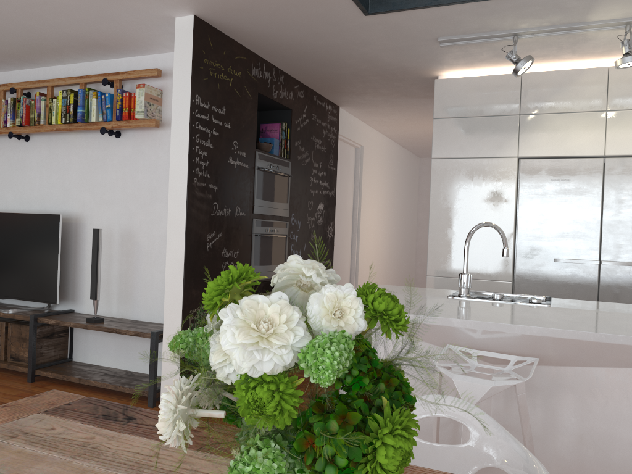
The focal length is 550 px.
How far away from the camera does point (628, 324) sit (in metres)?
2.24

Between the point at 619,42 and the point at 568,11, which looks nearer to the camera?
the point at 568,11

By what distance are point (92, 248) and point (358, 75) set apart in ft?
8.11

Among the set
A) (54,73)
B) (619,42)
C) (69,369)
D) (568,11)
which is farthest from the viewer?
(54,73)

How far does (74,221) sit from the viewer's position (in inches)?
175

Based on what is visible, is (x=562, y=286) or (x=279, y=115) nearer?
(x=562, y=286)

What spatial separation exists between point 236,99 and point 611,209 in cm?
270

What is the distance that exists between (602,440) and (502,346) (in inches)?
20.0

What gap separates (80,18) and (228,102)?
1044 mm

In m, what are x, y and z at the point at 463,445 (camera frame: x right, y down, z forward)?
(0.45, 0.63, 1.65)

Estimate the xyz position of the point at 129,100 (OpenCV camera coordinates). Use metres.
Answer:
(-1.37, -1.00, 4.01)

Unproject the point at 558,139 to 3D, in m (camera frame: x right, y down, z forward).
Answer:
(1.73, -0.69, 3.90)

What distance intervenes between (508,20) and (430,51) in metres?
0.68

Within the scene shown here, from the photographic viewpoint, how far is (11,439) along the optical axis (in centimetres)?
119

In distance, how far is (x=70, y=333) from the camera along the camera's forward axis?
4.45 meters

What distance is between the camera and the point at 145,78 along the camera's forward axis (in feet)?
13.2

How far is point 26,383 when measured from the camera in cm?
407

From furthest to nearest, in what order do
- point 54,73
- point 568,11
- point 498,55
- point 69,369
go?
point 54,73 > point 69,369 > point 498,55 > point 568,11

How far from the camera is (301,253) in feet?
16.0

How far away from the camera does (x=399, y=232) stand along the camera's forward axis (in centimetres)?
798

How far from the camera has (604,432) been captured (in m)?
2.14

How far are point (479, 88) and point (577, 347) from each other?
2.53 meters

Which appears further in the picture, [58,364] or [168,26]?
[58,364]
